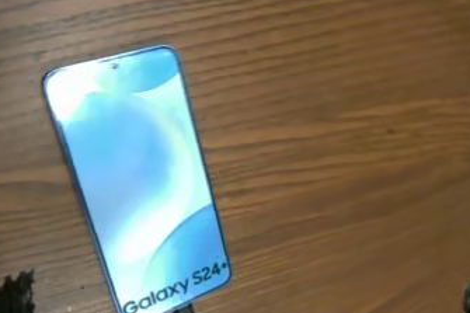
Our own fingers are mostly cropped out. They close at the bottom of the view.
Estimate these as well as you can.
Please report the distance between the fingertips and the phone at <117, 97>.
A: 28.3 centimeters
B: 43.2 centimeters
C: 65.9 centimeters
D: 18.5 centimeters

D

